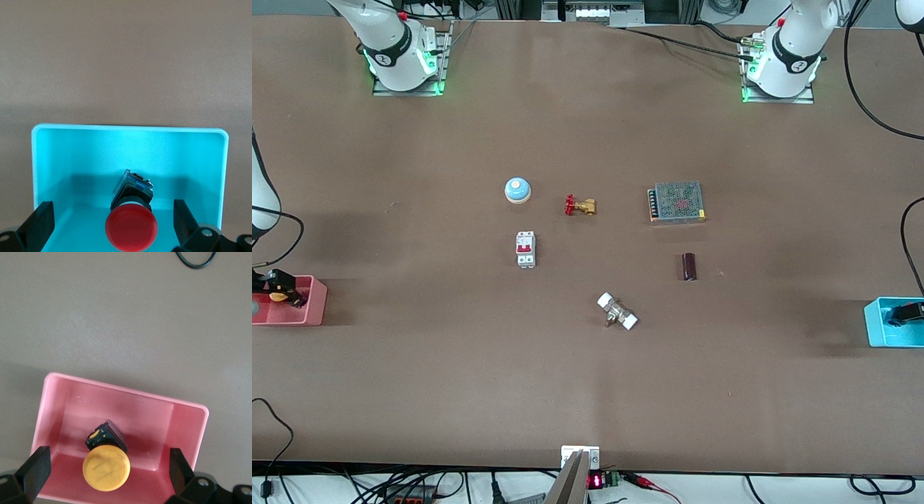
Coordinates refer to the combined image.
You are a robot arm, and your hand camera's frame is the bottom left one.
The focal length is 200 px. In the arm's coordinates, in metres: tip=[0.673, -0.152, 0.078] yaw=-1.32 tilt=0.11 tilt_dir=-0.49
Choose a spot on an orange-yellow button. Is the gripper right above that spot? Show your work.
Orange-yellow button: pixel (106, 467)
Where the gripper would land: (111, 451)
Gap right in the image ≈ -0.005 m
Gap up in the image ≈ -0.012 m
Image right, in the arm's axes = (cos(yaw), sin(yaw)) = (cos(-1.32), sin(-1.32)) = (0.248, -0.969)
Image up, in the arm's axes = (-sin(yaw), cos(yaw)) = (0.969, 0.248)
Move = gap right × image right + gap up × image up = -0.005 × (0.248, -0.969) + (-0.012) × (0.969, 0.248) = (-0.013, 0.002) m
Goal = tip + move = (0.673, -0.152) + (-0.013, 0.002) = (0.660, -0.150) m
Length of the move = √((-0.013)² + 0.002²) = 0.013 m
Lined up (within 0.02 m)? 0.013 < 0.02, so yes
